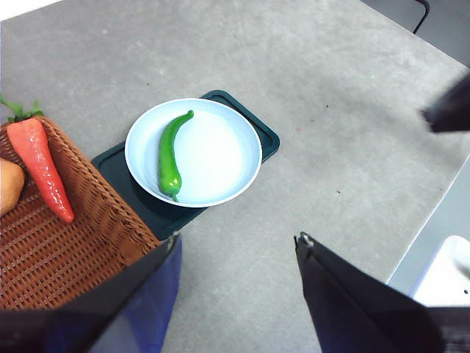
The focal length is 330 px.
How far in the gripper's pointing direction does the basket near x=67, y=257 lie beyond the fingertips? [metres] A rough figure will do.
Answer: Around 0.23 metres.
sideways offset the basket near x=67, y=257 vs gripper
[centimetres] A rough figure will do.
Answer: Left by 21 centimetres.
